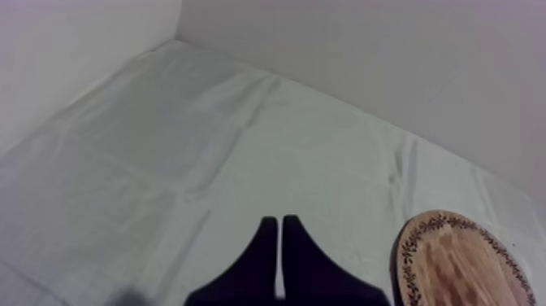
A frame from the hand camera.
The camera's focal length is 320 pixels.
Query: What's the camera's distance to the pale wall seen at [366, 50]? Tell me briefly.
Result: Depth: 570 mm.
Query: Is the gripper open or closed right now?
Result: Nearly closed, just a narrow gap
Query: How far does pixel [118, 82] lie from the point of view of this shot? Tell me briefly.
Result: Looks like 486 mm.
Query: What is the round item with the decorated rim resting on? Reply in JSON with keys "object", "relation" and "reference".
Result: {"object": "round brown item with patterned rim", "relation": "on", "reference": "pale creased sheet"}
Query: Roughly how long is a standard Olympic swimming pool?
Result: 50 metres
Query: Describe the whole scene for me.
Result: A wrist or gripper camera looks out over a surface covered with a pale, creased sheet, with plain light walls behind it. A round brown object with a dark patterned rim sits at the lower right, partly cut off by the frame. Two dark gripper fingers show at the bottom centre.
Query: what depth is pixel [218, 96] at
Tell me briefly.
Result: About 528 mm from the camera.
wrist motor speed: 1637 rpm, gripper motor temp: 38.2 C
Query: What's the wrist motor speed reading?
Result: 1637 rpm
